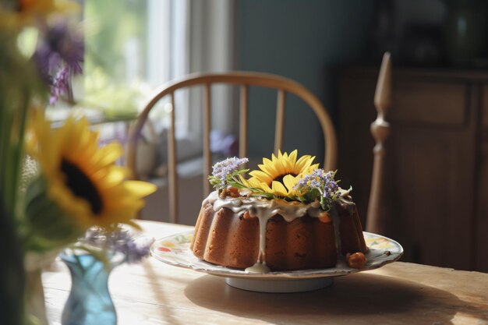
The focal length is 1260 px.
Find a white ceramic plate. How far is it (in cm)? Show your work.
Location: (185, 259)
Edge pixels: (153, 254), (396, 259)
Size in pixels = √((396 - 153)² + (259 - 254)²) = 243 px
True size ≈ 33.2 cm
Depth = focal length × true size / size in pixels = 1260 × 33.2 / 243 = 172.1 cm
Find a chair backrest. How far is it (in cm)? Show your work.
Location: (244, 109)
Edge pixels: (129, 142), (320, 103)
Size in pixels = √((320 - 129)² + (142 - 103)²) = 195 px
True size ≈ 37.4 cm
Depth = focal length × true size / size in pixels = 1260 × 37.4 / 195 = 241.7 cm
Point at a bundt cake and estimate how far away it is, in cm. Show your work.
Location: (277, 217)
Edge pixels: (199, 213), (360, 224)
Size in pixels = √((360 - 199)² + (224 - 213)²) = 161 px
True size ≈ 21.1 cm
Depth = focal length × true size / size in pixels = 1260 × 21.1 / 161 = 165.1 cm
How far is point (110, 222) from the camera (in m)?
1.104
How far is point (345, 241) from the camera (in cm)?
167.7
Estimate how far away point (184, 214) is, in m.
3.132
